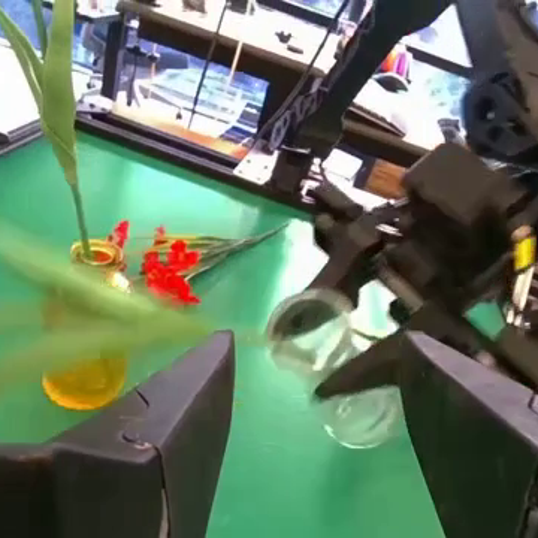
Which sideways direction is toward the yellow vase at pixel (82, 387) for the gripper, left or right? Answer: left
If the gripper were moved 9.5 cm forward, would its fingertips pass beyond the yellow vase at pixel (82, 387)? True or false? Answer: false
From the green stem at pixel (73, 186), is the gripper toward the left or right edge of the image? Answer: right
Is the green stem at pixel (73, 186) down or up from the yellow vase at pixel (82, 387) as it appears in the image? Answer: up
